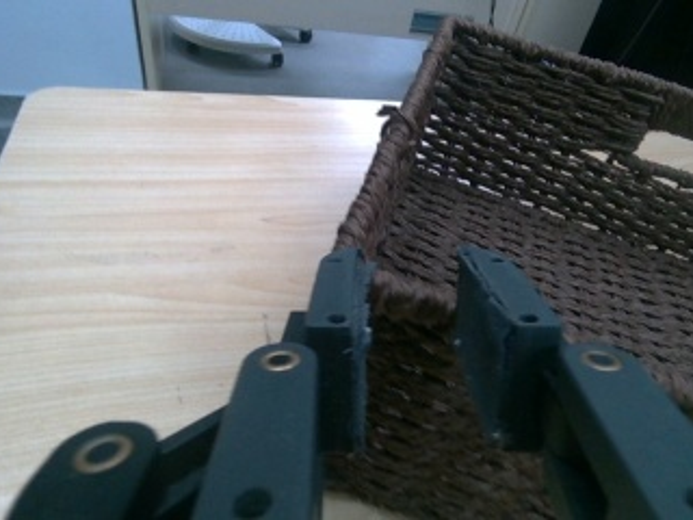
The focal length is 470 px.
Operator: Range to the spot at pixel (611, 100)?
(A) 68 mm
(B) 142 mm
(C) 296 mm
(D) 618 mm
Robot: C
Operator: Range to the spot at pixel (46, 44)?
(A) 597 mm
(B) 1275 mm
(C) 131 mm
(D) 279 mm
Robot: B
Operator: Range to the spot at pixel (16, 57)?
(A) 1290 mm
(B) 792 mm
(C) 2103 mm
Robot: A
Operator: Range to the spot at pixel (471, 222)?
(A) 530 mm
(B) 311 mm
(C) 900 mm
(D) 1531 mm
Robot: B
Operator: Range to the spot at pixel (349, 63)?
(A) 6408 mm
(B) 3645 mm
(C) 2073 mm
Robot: C
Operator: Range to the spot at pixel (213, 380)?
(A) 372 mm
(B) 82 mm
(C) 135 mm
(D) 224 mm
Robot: D
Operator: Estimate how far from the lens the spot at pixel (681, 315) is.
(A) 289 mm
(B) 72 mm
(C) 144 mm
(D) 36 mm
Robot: A
